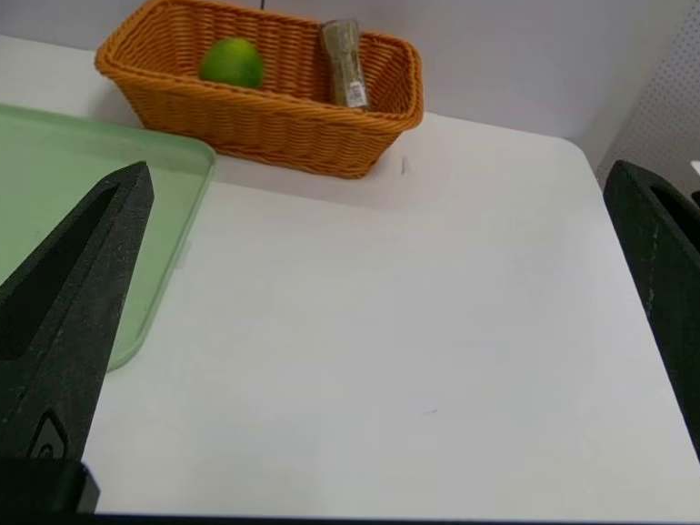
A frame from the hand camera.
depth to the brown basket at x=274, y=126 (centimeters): 53.3
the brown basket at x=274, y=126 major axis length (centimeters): 28.7
